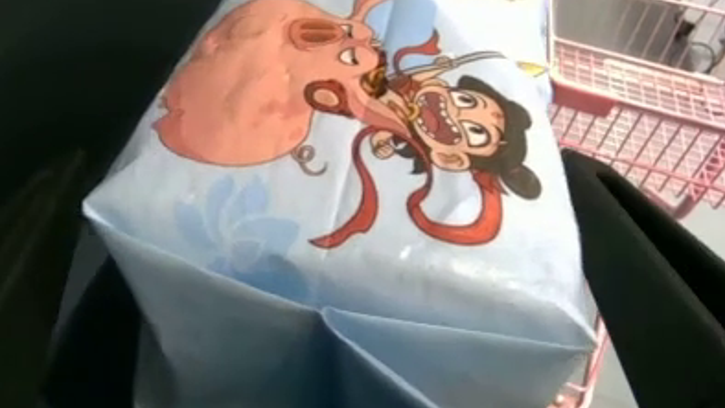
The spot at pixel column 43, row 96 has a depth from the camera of 10 in.
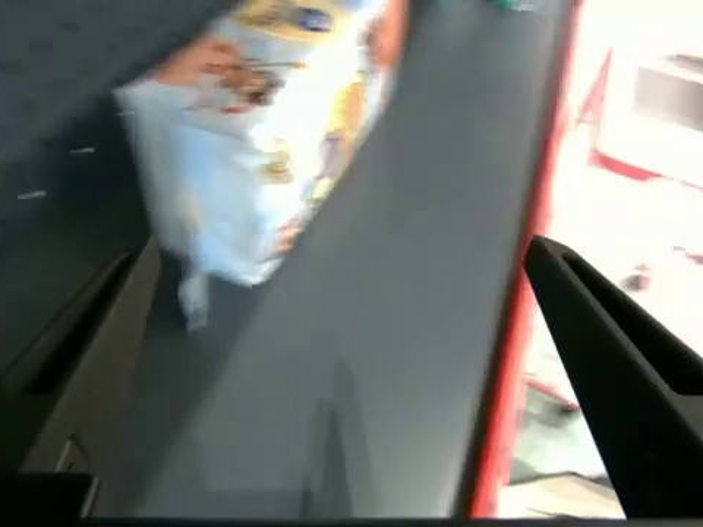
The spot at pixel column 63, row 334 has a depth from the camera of 3 in.
